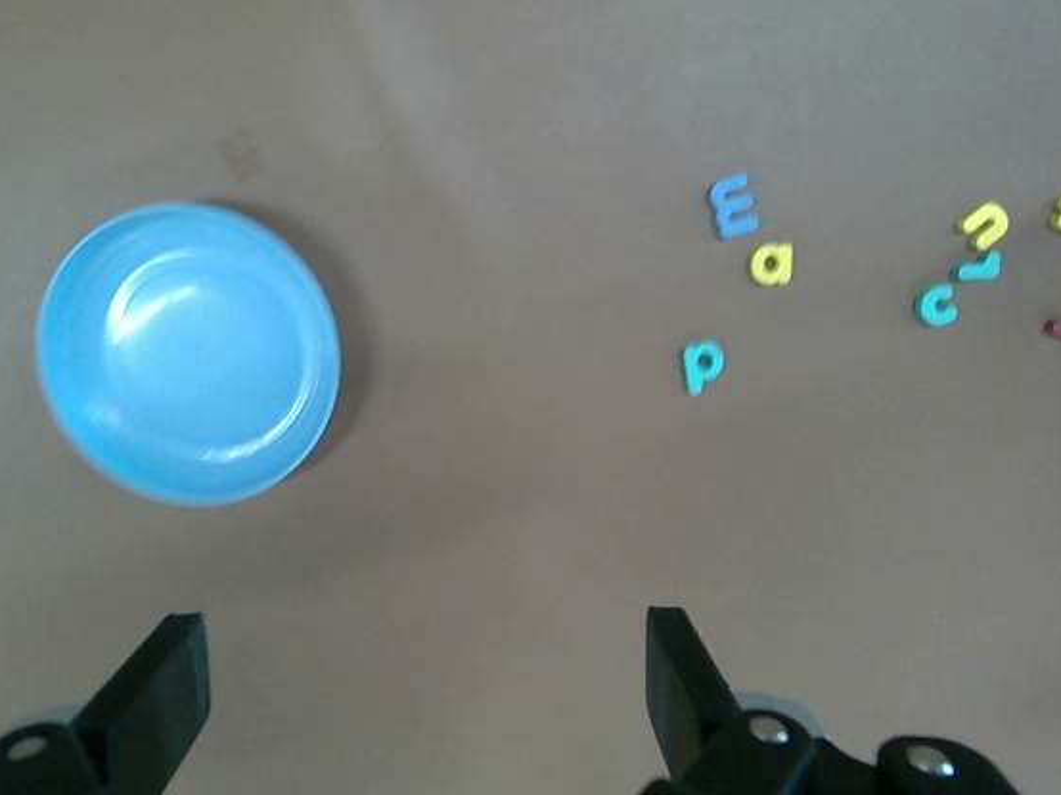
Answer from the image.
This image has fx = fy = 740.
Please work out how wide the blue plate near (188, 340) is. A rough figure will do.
Somewhere near 0.20 m.
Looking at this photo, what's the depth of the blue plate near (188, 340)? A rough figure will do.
0.50 m from the camera.
